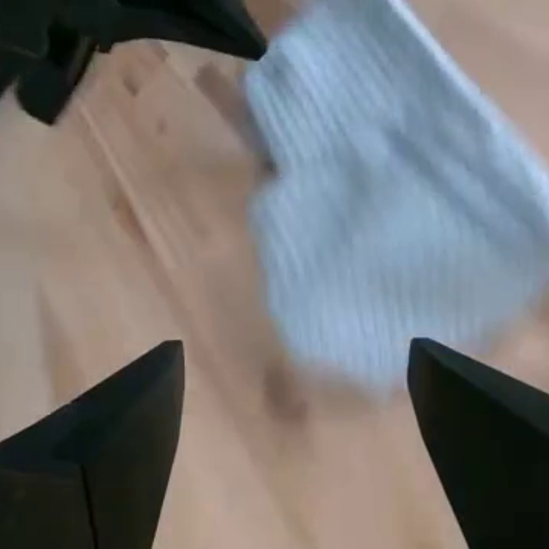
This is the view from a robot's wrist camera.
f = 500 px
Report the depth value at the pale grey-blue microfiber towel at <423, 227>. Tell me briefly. The pale grey-blue microfiber towel at <423, 227> sits about 22.4 centimeters away.
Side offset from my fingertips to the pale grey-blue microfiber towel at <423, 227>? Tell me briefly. About 6.5 centimeters to the right, I think.
